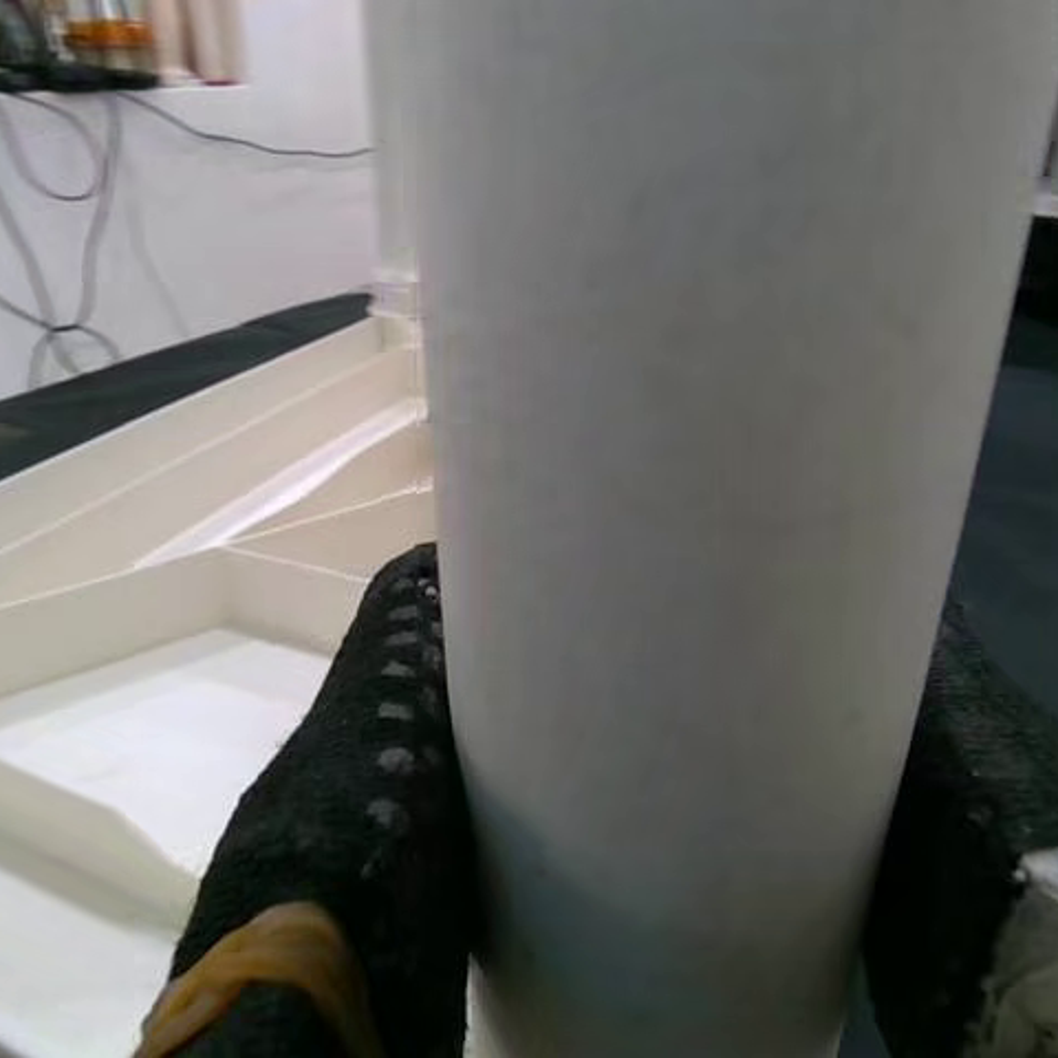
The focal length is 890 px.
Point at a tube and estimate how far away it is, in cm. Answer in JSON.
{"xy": [721, 230], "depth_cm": 4.9}
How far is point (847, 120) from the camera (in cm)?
4.9
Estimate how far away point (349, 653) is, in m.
0.072
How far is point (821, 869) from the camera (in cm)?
6.1
